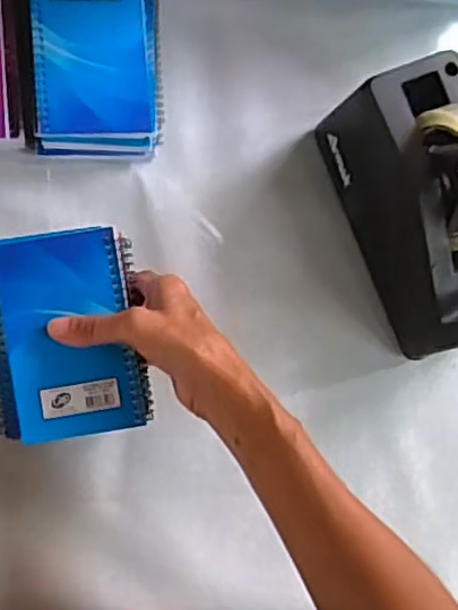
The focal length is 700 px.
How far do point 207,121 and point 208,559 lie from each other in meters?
0.34

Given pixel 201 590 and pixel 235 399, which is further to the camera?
pixel 201 590

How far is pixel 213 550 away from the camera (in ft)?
1.72

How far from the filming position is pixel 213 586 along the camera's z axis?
0.52 m

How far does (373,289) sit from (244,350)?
119 millimetres

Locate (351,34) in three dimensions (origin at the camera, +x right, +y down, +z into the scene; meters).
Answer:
(0.096, -0.219, 0.618)

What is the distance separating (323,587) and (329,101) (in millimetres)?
381

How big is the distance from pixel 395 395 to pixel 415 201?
0.16m

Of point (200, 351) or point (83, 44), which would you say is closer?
point (200, 351)

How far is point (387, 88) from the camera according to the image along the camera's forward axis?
20.05 inches

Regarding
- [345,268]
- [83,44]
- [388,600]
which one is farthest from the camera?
[345,268]

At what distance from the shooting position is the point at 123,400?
443 millimetres

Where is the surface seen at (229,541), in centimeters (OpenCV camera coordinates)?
(-0.1, 18.2, 52.7)

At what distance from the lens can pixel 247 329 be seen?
0.55 meters

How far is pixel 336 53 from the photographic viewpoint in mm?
610

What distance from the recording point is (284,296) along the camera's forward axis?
571 millimetres

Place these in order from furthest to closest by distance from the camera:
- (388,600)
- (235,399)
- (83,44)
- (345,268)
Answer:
(345,268), (83,44), (235,399), (388,600)

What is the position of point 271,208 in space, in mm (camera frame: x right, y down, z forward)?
(31, -74, 574)

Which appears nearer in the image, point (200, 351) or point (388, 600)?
point (388, 600)

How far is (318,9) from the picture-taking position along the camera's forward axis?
613mm

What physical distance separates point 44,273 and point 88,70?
6.37 inches

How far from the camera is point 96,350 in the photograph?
445mm

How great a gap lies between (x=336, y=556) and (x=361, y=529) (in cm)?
2.0
